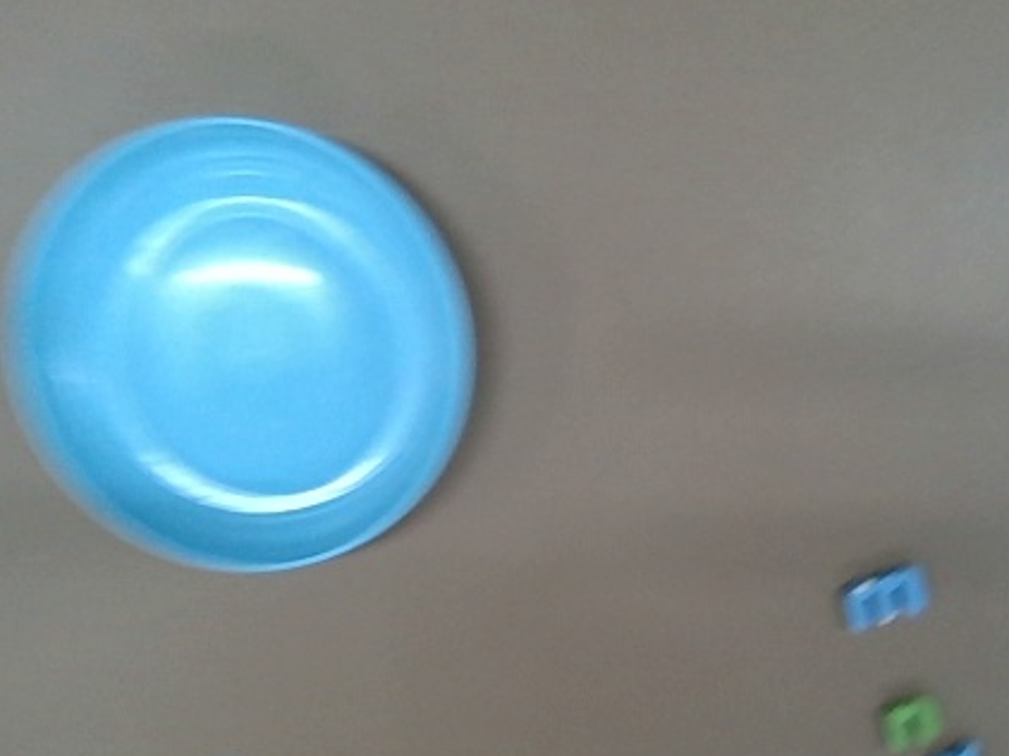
(1) For the blue plate, is its width over 9 centimetres?
Solution: yes
(2) Give the depth of the blue plate relative to the camera.
Solution: Its depth is about 42.2 centimetres.
